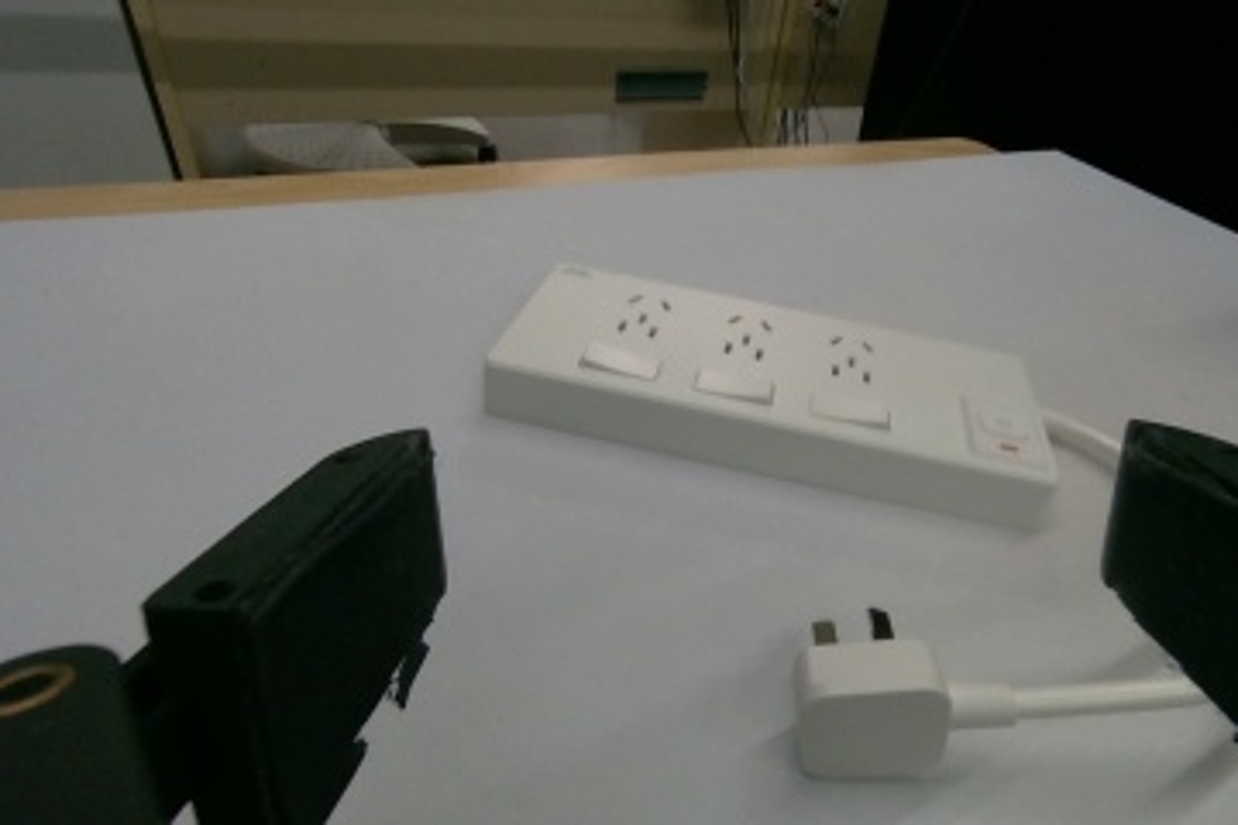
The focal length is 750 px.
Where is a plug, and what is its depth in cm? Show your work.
Position in the image: (868, 696)
Edge pixels: (873, 610), (873, 778)
Size in the image = 778 - 610 = 168 px
Real size ~ 4.1 cm
Depth = focal length * real size / size in the image = 750 * 4.1 / 168 = 18.3 cm
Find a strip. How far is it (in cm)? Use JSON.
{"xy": [775, 386], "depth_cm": 28.4}
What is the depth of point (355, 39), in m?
1.30
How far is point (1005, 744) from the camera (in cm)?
20.3
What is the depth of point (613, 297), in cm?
32.1
